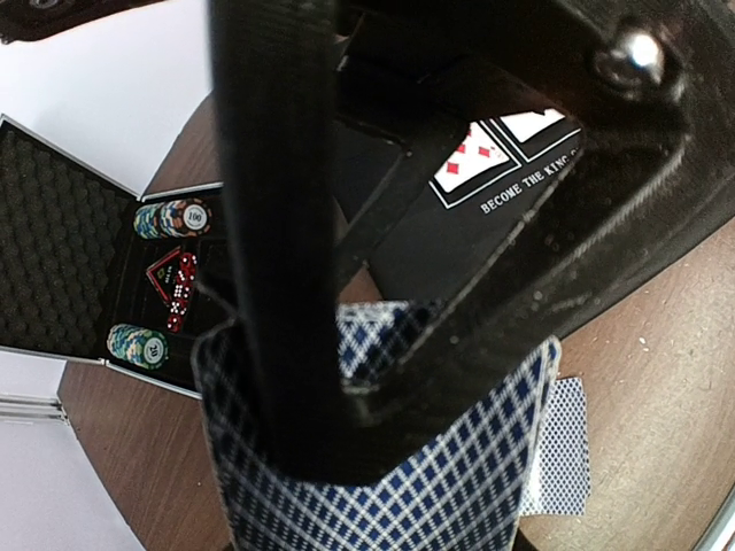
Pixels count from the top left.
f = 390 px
Input: what depth is the spot at pixel (516,47) at
No need to be exact. Write numbers in words.
Output: Thirty-two millimetres.
Input: Estimate the distance from the camera to the spot at pixel (549,118). No need to be exact. Write numbers in words.
Output: Two hundred eighty millimetres.
Input: Between the spot at pixel (399,266) and the spot at pixel (134,129), which is nearer the lens?
Output: The spot at pixel (399,266).
Input: depth from camera for the spot at pixel (582,431)
No need to be exact. Write numbers in words.
Output: Two hundred twenty-one millimetres.
Input: Which has more distance from the camera: the spot at pixel (78,397) or the spot at pixel (479,262)?
Output: The spot at pixel (78,397).
Input: I'd like to know the distance between the spot at pixel (549,118) and the spot at pixel (78,397). No need to be exact. Write numbers in words.
Output: Six hundred fifty-eight millimetres.
Input: If I drew a straight line from the spot at pixel (479,262) to the spot at pixel (399,266), how long would it be? No need to be exact. Write numbers in words.
Output: Sixty millimetres.
Input: How long would a straight line from the spot at pixel (582,431) to the spot at pixel (516,47) be? No need to be exact. Write numbers in words.
Output: Two hundred fifty-six millimetres.
